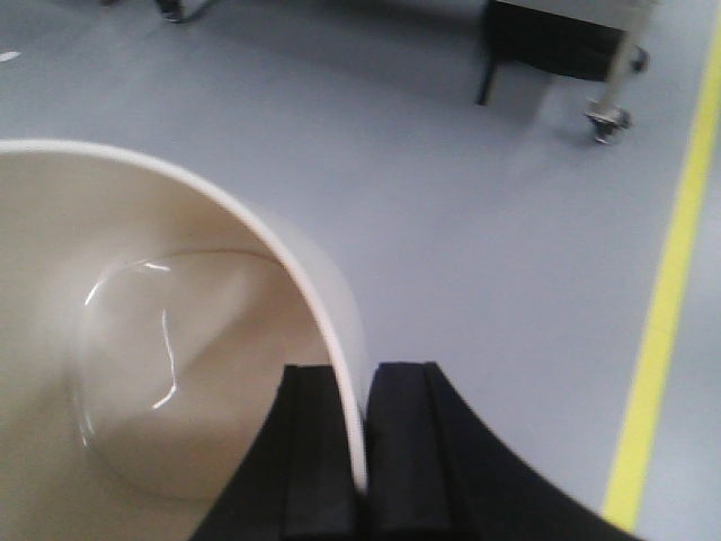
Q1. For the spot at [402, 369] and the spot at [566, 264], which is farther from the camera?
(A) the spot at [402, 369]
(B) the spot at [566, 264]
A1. (B)

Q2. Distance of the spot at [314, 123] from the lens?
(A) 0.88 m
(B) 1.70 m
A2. (B)

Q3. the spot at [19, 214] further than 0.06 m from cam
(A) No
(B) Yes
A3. (B)

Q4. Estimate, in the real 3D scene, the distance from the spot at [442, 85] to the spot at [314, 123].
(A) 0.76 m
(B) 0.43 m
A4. (B)

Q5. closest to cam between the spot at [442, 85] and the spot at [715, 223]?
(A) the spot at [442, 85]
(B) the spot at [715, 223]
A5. (B)

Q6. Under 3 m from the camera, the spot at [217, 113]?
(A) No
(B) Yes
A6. (B)

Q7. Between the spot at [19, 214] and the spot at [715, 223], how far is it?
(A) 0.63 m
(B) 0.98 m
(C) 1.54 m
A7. (C)

